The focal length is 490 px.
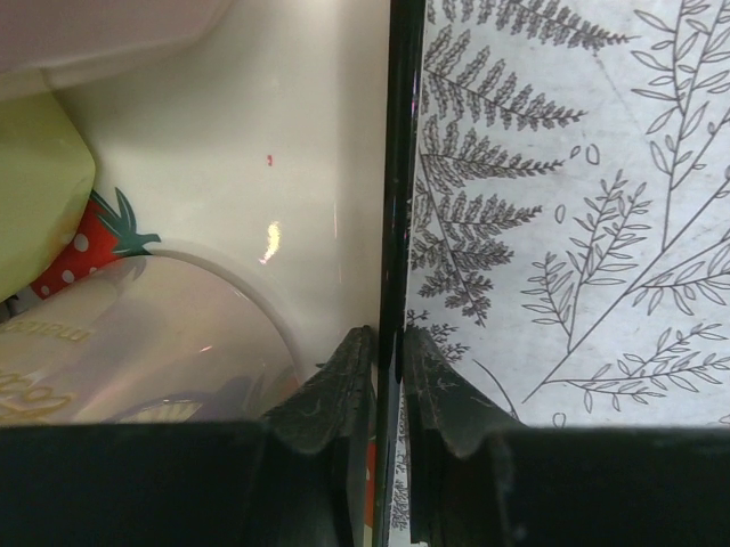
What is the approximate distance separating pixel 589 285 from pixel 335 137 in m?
0.08

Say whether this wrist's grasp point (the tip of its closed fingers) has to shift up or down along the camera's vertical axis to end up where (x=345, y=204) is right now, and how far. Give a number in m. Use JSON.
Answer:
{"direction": "up", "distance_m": 0.040}

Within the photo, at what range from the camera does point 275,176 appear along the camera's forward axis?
144 mm

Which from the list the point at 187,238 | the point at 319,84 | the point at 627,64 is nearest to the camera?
the point at 627,64

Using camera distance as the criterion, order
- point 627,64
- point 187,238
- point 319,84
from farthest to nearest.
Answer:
point 187,238 → point 319,84 → point 627,64

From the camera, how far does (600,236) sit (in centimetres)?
12.6

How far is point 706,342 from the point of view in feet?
0.43

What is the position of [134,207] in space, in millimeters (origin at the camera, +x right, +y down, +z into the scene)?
(-73, -21, 161)

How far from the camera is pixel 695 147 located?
0.11 m

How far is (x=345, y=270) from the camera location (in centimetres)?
15.2

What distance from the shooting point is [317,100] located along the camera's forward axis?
131 mm

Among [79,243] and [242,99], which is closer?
[242,99]

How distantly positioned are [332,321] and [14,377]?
0.274 ft

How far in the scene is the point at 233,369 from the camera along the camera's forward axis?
0.14 meters

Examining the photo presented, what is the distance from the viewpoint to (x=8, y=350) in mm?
113

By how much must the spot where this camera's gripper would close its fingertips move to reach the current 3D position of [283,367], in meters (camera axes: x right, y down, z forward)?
(-0.036, 0.011, 0.018)

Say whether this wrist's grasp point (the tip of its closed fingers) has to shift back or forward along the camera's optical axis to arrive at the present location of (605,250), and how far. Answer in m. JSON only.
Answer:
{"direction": "back", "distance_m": 0.022}

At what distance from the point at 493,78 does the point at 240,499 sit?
11.2cm

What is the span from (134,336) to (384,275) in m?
0.07

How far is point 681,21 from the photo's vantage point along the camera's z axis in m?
0.10

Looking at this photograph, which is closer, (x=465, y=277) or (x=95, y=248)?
(x=465, y=277)

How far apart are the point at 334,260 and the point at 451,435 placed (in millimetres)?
90

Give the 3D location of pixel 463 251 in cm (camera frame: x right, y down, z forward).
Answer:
(2.8, -0.6, 13.9)

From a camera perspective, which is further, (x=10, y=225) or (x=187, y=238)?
(x=187, y=238)

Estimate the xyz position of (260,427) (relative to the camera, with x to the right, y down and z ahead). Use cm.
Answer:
(-0.7, 1.1, 3.4)

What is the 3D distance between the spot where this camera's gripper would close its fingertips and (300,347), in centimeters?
3.8

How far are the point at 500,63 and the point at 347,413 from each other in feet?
0.29
